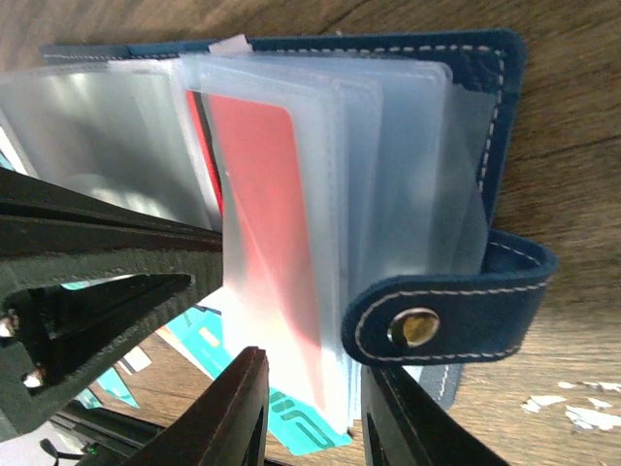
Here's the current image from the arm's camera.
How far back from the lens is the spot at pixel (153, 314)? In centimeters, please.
About 12.1cm from the camera.

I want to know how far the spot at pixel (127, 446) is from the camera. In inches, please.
That's 15.3in.

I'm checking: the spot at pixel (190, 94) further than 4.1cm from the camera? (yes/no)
yes

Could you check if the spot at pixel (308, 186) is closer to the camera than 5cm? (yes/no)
no

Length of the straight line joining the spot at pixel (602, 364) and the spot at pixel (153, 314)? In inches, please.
roughly 4.8in

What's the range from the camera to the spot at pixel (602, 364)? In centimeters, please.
Approximately 8.8cm.

